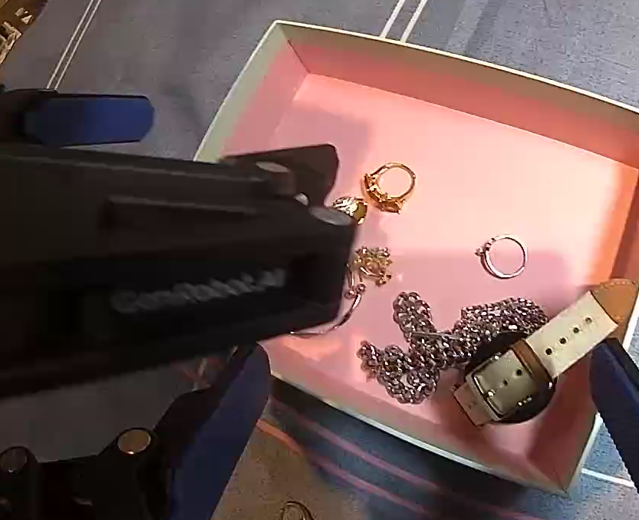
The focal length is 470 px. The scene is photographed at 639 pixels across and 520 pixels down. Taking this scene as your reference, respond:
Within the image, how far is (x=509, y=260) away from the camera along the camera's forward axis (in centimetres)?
19.9

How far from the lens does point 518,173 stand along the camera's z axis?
205 millimetres

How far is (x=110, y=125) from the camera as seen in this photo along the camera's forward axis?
16.1 centimetres

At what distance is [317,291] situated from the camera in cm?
8.4

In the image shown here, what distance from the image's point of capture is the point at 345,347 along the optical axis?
21.8 centimetres

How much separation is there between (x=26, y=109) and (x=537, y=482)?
203 millimetres

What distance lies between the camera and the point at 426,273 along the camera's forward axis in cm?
21.2

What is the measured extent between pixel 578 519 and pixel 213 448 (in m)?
0.168

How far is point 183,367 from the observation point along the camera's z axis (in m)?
0.248

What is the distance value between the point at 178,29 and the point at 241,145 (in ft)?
0.482

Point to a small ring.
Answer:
(298, 518)

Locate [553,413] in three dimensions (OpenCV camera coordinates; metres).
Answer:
(0.096, 0.068, 0.176)

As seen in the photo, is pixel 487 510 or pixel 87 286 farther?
pixel 487 510

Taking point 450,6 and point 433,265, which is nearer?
point 433,265

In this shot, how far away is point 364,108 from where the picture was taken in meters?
0.241

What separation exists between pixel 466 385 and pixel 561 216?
9.5cm

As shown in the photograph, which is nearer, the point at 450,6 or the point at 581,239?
the point at 581,239

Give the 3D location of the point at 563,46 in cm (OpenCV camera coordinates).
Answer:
(12.5, -11.3, 20.6)
